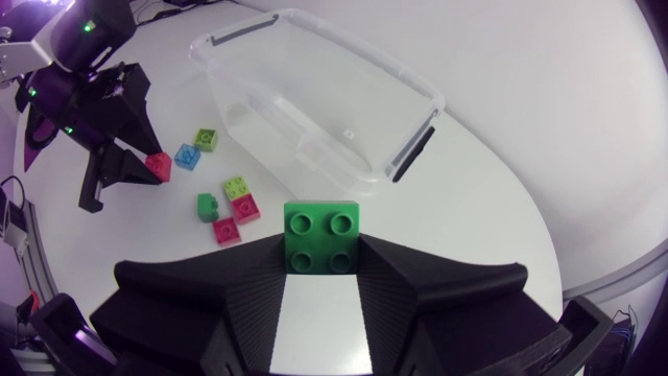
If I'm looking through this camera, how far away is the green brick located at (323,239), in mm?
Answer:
approx. 96 millimeters
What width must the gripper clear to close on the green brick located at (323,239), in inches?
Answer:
approx. 1.2 inches
